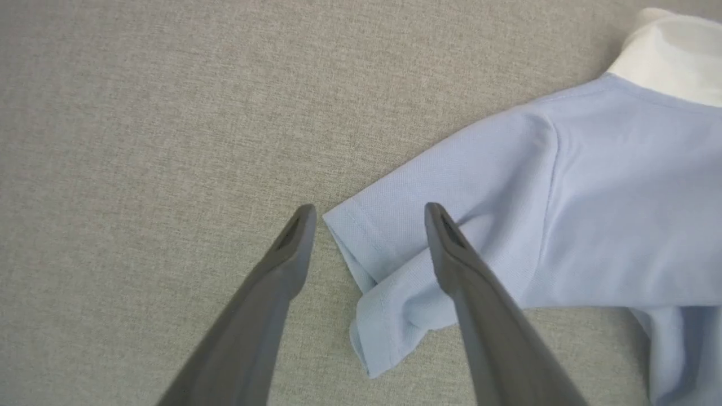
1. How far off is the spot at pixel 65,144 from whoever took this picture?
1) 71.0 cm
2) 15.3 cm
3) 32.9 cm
2) 15.3 cm
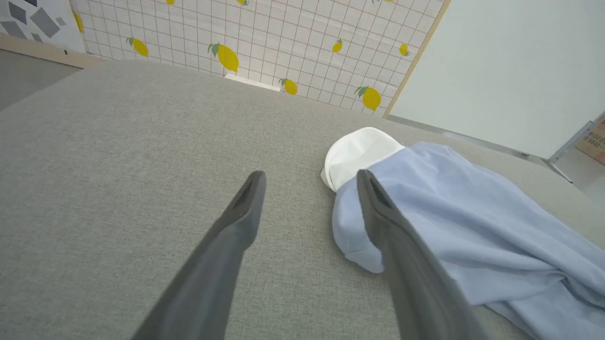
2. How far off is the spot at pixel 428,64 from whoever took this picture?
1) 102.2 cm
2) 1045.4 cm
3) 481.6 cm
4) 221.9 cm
1) 102.2 cm
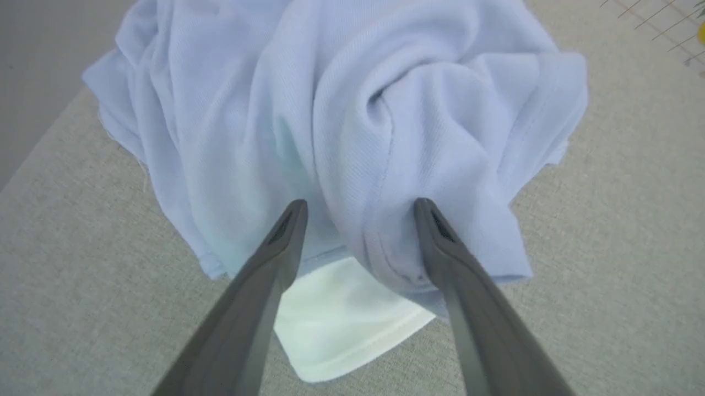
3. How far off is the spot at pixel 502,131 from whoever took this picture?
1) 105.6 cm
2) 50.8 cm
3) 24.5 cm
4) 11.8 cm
4) 11.8 cm
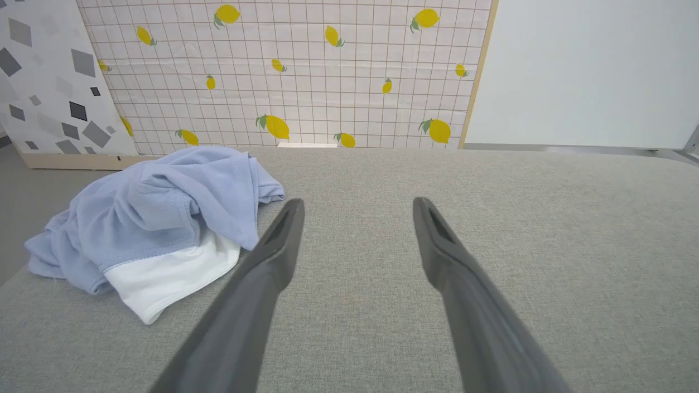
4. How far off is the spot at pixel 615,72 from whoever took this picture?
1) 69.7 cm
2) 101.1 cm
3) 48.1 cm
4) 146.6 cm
2) 101.1 cm
